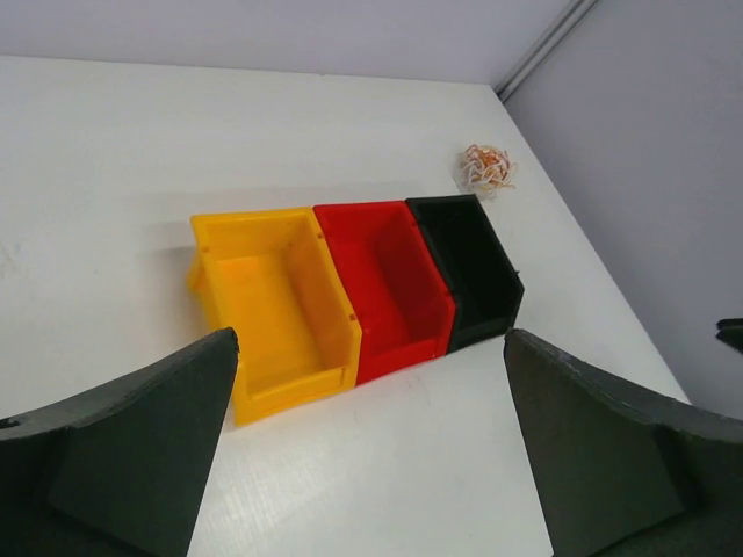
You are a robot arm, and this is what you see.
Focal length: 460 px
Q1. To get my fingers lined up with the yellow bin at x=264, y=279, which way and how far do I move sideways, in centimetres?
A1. 11.5 to the left

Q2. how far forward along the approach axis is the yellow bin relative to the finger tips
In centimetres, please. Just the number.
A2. 22.7

